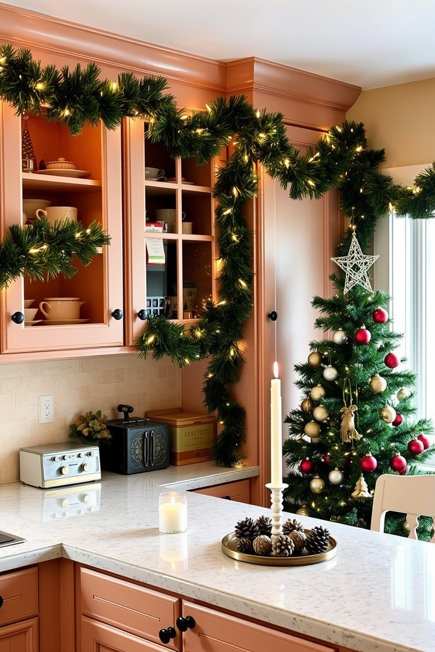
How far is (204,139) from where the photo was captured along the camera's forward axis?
3.09m

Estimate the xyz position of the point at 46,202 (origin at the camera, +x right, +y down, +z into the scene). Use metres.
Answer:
(-0.59, -0.43, 2.76)

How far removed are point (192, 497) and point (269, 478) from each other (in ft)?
2.34

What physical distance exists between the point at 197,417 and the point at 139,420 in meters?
0.26

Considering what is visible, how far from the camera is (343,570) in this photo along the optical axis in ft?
6.37

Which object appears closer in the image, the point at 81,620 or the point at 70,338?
the point at 81,620

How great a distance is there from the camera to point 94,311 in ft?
9.45

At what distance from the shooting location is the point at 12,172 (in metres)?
2.58

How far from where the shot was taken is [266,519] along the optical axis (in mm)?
2133

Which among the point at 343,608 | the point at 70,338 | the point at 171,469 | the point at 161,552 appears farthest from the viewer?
the point at 171,469

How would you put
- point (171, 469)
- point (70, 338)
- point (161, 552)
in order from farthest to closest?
1. point (171, 469)
2. point (70, 338)
3. point (161, 552)

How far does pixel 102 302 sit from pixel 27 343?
353mm

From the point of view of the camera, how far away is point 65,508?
263cm

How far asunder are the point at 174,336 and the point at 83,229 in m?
0.55

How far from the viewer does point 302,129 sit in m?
3.49

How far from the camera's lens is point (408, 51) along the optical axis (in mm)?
3133

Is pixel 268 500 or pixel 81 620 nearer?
pixel 81 620

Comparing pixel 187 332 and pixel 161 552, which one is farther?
pixel 187 332

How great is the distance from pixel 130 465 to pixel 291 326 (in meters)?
0.91

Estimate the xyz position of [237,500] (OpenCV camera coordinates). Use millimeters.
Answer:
(80, 711, 3250)

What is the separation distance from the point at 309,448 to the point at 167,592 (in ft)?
4.32

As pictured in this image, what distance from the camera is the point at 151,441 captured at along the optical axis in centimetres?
323

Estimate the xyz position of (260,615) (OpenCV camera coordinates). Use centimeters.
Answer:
(10, 64, 176)
